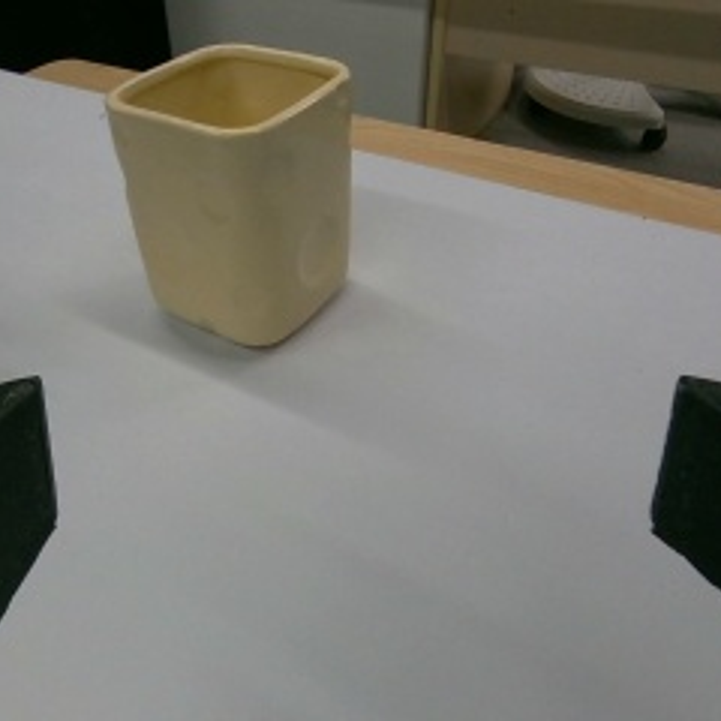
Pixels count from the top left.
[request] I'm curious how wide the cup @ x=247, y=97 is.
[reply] 9.6 centimetres.
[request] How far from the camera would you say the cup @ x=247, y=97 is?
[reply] 30.7 centimetres.
